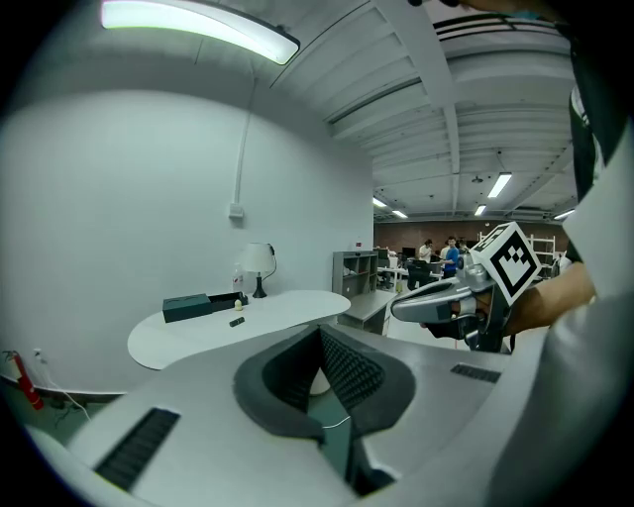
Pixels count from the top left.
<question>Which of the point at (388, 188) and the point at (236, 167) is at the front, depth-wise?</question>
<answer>The point at (236, 167).</answer>
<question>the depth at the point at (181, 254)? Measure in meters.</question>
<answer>0.70 m.</answer>
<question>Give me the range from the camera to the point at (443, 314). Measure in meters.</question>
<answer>0.13 m.</answer>
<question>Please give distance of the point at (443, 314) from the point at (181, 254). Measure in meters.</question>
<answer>1.10 m.</answer>
